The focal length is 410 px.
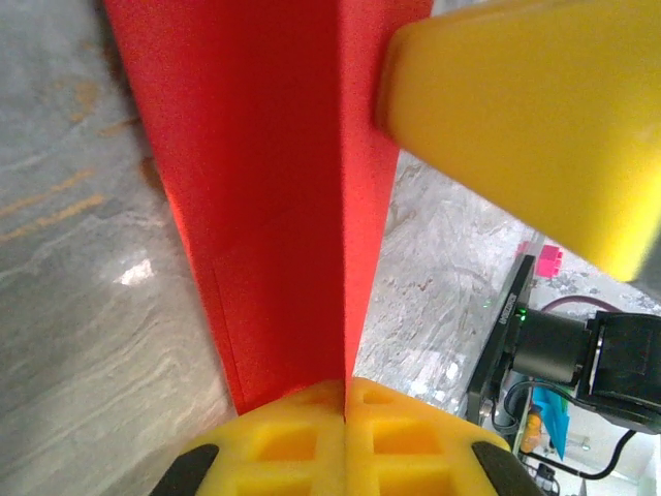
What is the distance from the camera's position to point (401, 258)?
0.145 metres

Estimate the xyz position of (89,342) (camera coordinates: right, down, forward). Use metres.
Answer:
(-0.034, 0.013, 0.056)

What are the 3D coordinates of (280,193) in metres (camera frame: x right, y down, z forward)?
(-0.010, -0.010, 0.074)

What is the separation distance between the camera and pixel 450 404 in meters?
0.270

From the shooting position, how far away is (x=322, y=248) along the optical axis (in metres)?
0.080

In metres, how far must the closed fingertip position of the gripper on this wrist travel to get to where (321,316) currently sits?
0.022

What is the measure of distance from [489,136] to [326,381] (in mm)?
60

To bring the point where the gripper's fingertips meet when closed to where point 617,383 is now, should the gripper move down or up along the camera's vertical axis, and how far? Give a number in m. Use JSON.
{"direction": "down", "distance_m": 0.069}

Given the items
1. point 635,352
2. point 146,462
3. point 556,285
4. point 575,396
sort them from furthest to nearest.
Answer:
point 556,285 → point 575,396 → point 635,352 → point 146,462

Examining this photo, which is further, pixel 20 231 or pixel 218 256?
pixel 218 256

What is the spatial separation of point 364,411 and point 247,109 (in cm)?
5.6

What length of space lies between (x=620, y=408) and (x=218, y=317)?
0.355 m

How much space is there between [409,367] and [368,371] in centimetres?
4.5

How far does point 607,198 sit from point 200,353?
2.65 inches

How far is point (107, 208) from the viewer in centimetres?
5.4

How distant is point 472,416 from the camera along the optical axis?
33.2cm

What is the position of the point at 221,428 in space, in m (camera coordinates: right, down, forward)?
(-0.019, 0.031, 0.069)

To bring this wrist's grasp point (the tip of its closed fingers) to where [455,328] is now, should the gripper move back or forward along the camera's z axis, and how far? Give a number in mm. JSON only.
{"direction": "forward", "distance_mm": 143}

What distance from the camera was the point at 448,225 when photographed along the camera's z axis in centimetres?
18.4

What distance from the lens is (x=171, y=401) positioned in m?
0.070

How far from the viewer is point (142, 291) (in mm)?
61

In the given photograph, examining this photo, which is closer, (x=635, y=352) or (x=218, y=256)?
(x=218, y=256)

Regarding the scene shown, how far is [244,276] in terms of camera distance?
0.249 ft

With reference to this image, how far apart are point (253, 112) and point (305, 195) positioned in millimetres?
17

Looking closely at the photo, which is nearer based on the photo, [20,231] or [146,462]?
[20,231]

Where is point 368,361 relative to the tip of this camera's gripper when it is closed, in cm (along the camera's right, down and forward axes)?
(1.0, 0.3, 4.5)

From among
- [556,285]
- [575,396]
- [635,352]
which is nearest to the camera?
[635,352]
